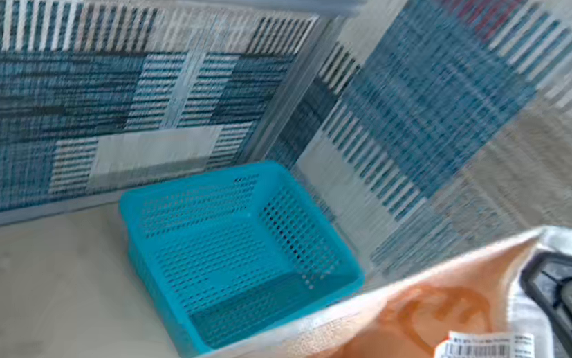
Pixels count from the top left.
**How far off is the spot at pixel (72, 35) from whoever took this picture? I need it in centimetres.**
Approx. 54.7 cm

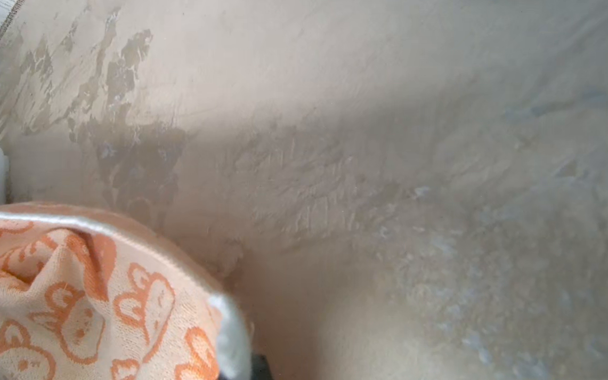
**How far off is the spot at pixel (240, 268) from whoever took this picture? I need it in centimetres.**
Approx. 18.3 cm

